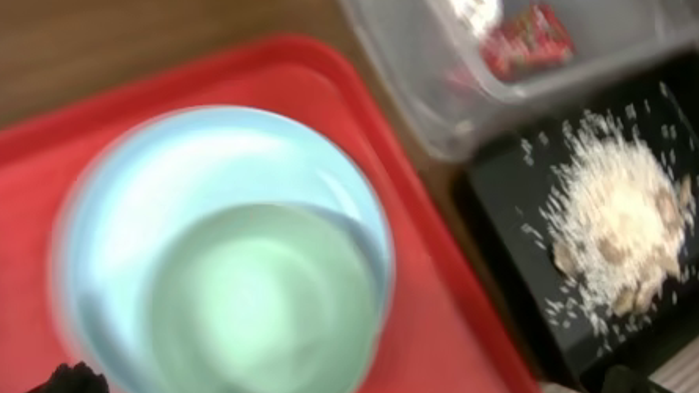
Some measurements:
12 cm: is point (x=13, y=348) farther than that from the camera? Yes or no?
Yes

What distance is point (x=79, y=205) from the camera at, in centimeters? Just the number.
28

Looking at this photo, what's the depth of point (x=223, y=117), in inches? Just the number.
12

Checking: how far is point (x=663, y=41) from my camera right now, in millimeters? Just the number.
323

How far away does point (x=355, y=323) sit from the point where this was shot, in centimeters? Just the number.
29

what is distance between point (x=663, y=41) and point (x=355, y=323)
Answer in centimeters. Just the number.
26

